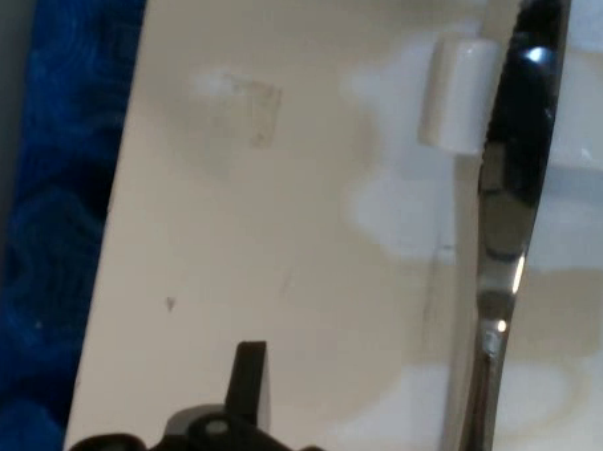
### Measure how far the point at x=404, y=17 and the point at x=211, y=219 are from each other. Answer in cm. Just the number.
8.8

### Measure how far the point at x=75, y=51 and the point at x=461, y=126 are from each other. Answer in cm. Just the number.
28.9

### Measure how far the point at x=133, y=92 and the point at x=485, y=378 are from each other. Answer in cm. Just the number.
14.3

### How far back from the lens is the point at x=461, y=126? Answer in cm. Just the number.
22.9

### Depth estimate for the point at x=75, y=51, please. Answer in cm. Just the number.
45.0

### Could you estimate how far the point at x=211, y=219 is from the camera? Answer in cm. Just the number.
26.1

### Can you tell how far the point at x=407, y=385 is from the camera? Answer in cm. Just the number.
26.8

